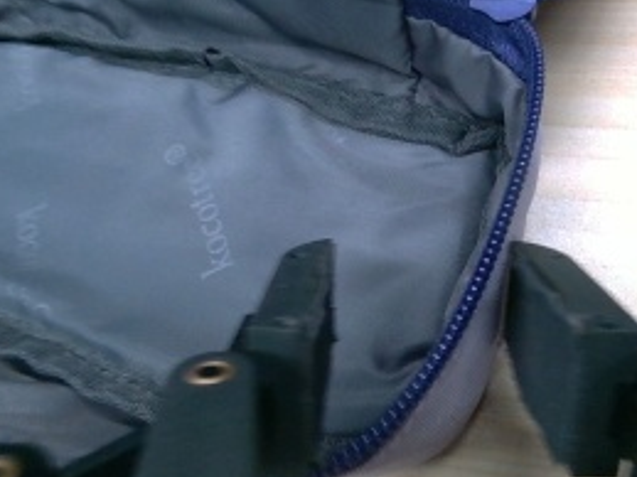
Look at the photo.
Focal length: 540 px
Quick one: depth of the spot at (377,146)? 5.4 inches
Estimate how far from the lens the spot at (355,87) is. 5.7 inches
Looking at this photo, what's the depth of the spot at (257,99)? 6.3 inches
Which one is more in the foreground, the spot at (574,414) or the spot at (20,237)? The spot at (574,414)
